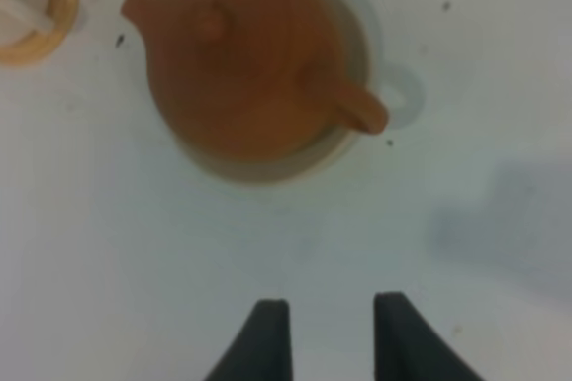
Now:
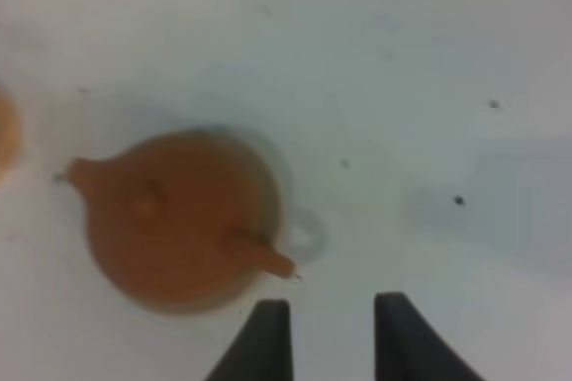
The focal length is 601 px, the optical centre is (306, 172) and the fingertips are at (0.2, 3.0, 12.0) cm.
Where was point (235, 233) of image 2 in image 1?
[314, 68]
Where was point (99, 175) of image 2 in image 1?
[158, 8]
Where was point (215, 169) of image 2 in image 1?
out of view
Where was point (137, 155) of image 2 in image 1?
out of view
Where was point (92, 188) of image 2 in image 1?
[150, 23]
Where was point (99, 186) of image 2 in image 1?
[158, 20]
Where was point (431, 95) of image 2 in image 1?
out of view
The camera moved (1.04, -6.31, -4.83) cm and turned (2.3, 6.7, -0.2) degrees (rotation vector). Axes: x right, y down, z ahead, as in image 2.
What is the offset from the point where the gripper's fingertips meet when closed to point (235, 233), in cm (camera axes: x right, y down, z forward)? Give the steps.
Same point in image 1: (314, 68)
Lens distortion: small
Corrected for the turn = (314, 68) rotated by (-2.3, -6.7, 0.2) degrees = (244, 92)
Shift in y = 92 − 233 = -141 px
Pixels from centre = 92 − 172 = -80 px
Depth = (focal length × move down − pixels from centre × move ahead) ÷ shift = (601 × (-6.31) − (-80) × (-4.83)) ÷ (-141) = (-3792.31 − 386.4) ÷ (-141) = -4178.71 ÷ (-141) = 29.6 cm
Right of the camera = (x − centre x) × depth ÷ focal length = (235 − 306) × 29.6 ÷ 601 = -3.5 cm
Down from the camera = (y − centre y) × depth ÷ focal length = (233 − 172) × 29.6 ÷ 601 = 3.0 cm
From the fingertips = (right, down, depth) − fingertips = (-3.5, 3.0, 29.6) − (0.2, 3.0, 12.0) = (-3.7, 0.0, 17.6) cm
If I closed now, would that point be between the fingertips? no
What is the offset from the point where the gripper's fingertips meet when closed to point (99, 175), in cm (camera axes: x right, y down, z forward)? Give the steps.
Same point in image 1: (158, 8)
Lens distortion: small
Corrected for the turn = (158, 8) rotated by (-2.3, -6.7, 0.2) degrees = (83, 28)
Shift in y = 28 − 175 = -147 px
Pixels from centre = 28 − 172 = -144 px
Depth = (focal length × move down − pixels from centre × move ahead) ÷ shift = (601 × (-6.31) − (-144) × (-4.83)) ÷ (-147) = (-3792.31 − 695.52) ÷ (-147) = -4487.83 ÷ (-147) = 30.5 cm
Right of the camera = (x − centre x) × depth ÷ focal length = (99 − 306) × 30.5 ÷ 601 = -10.5 cm
Down from the camera = (y − centre y) × depth ÷ focal length = (175 − 172) × 30.5 ÷ 601 = 0.2 cm
From the fingertips = (right, down, depth) − fingertips = (-10.5, 0.2, 30.5) − (0.2, 3.0, 12.0) = (-10.7, -2.8, 18.5) cm
If I closed now, would that point be between the fingertips? no
